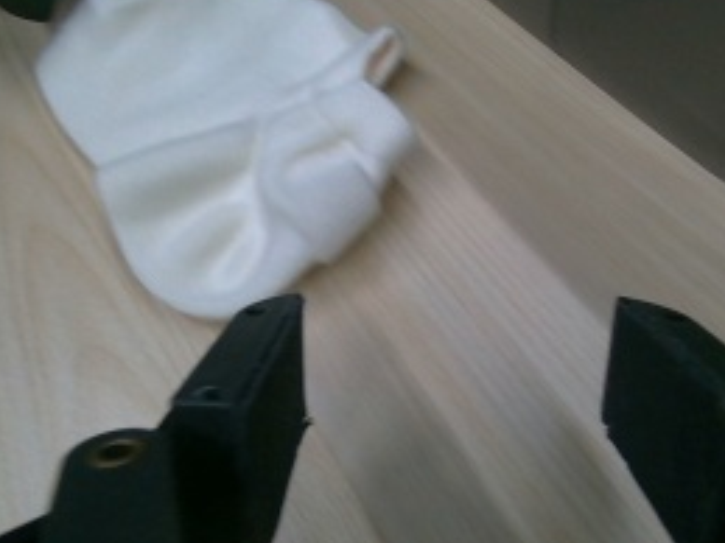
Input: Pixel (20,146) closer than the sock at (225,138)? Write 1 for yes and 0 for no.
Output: 0
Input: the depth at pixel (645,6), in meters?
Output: 0.128 meters
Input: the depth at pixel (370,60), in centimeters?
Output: 16.4 centimeters
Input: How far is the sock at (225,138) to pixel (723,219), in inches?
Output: 4.7 inches
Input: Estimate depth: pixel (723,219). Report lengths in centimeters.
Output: 13.4 centimeters
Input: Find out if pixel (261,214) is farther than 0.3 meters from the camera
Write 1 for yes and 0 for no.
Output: 0
